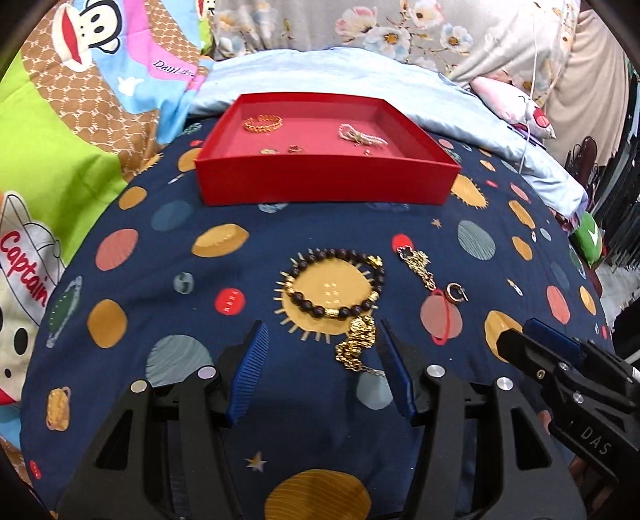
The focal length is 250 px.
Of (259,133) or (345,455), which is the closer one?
(345,455)

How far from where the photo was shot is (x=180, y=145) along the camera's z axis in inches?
11.53

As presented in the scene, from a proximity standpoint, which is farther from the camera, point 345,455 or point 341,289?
point 341,289

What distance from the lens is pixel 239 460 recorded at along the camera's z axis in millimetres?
89

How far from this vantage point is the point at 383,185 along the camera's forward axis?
0.208 metres

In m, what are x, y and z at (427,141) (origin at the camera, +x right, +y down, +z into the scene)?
(0.126, -0.139, 0.245)

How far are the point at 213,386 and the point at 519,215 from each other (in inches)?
15.10

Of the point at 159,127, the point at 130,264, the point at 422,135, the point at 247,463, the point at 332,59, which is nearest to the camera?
the point at 247,463

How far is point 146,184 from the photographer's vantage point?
0.743ft

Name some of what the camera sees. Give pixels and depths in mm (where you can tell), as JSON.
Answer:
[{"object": "gold chain", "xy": [356, 340]}, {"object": "red tray", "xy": [328, 181], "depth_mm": 199}, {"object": "dark bead bracelet", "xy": [320, 308]}, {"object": "clover chain", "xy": [418, 263]}, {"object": "gold bangle", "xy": [263, 121]}, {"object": "hoop earring", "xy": [456, 294]}]

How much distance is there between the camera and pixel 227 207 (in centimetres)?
20.5

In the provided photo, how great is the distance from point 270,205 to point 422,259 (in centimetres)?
13.7

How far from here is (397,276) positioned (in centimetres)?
17.6

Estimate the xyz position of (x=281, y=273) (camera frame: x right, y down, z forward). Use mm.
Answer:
(-27, 9, 167)

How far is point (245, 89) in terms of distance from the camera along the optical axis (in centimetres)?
36.8

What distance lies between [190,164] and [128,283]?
0.171 metres

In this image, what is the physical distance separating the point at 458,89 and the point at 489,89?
0.530ft

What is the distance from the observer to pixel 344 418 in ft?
0.367
